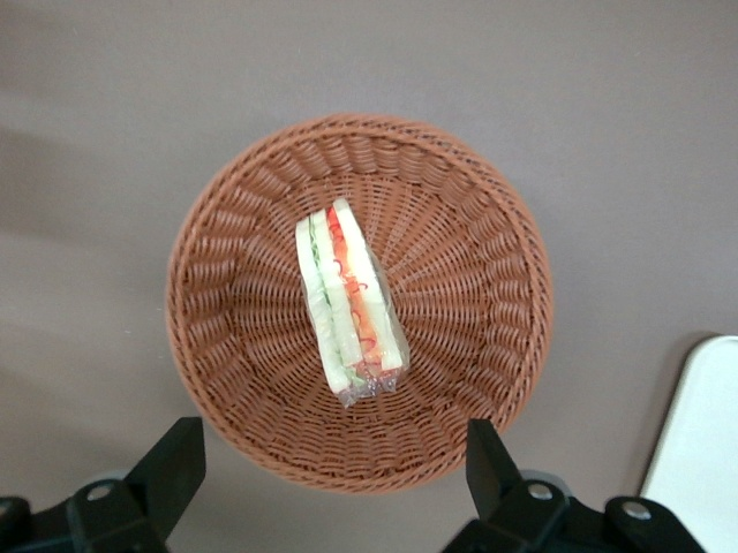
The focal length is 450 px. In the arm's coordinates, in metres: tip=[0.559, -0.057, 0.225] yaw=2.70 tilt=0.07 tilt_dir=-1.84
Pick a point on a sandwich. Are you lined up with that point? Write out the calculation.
Sandwich: at (347, 312)
Spot straight below the gripper: (353, 352)
Error right in the picture ≈ -0.005 m
Error up in the picture ≈ 0.022 m
Picture right, in the arm's axes = (cos(yaw), sin(yaw)) = (cos(2.70), sin(2.70)) = (-0.904, 0.427)
Picture up, in the arm's axes = (-sin(yaw), cos(yaw)) = (-0.427, -0.904)
Move = error right · picture right + error up · picture up = -0.005 · (-0.904, 0.427) + 0.022 · (-0.427, -0.904) = (-0.005, -0.022) m
Goal = tip + move = (0.559, -0.057) + (-0.005, -0.022) = (0.554, -0.079) m
Distance to move = √((-0.005)² + (-0.022)²) = 0.023 m
Lined up (within 0.02 m)? 0.023 ≥ 0.02, so no
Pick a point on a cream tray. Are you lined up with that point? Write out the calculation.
Cream tray: at (703, 438)
Spot straight below the gripper: (353, 352)
Error right in the picture ≈ 0.311 m
Error up in the picture ≈ -0.115 m
Picture right, in the arm's axes = (cos(yaw), sin(yaw)) = (cos(2.70), sin(2.70)) = (-0.904, 0.427)
Picture up, in the arm's axes = (-sin(yaw), cos(yaw)) = (-0.427, -0.904)
Move = error right · picture right + error up · picture up = 0.311 · (-0.904, 0.427) + (-0.115) · (-0.427, -0.904) = (-0.232, 0.237) m
Goal = tip + move = (0.559, -0.057) + (-0.232, 0.237) = (0.327, 0.180) m
Distance to move = √((-0.232)² + 0.237²) = 0.332 m
Lined up (within 0.02 m)? 0.332 ≥ 0.02, so no
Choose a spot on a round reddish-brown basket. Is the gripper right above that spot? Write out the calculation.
Round reddish-brown basket: at (220, 347)
Spot straight below the gripper: (353, 352)
Error right in the picture ≈ -0.116 m
Error up in the picture ≈ -0.021 m
Picture right, in the arm's axes = (cos(yaw), sin(yaw)) = (cos(2.70), sin(2.70)) = (-0.904, 0.427)
Picture up, in the arm's axes = (-sin(yaw), cos(yaw)) = (-0.427, -0.904)
Move = error right · picture right + error up · picture up = -0.116 · (-0.904, 0.427) + (-0.021) · (-0.427, -0.904) = (0.114, -0.031) m
Goal = tip + move = (0.559, -0.057) + (0.114, -0.031) = (0.673, -0.088) m
Distance to move = √(0.114² + (-0.031)²) = 0.118 m
Lined up (within 0.02 m)? 0.118 ≥ 0.02, so no
